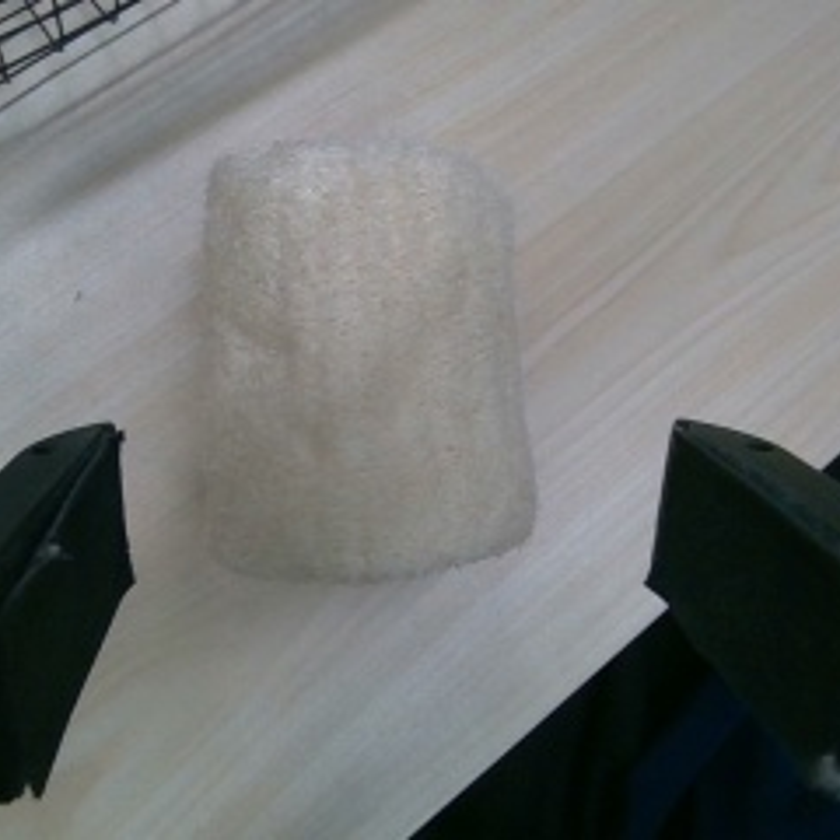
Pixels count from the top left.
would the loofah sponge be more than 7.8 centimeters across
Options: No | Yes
No
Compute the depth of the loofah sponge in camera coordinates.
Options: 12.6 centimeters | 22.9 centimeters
12.6 centimeters
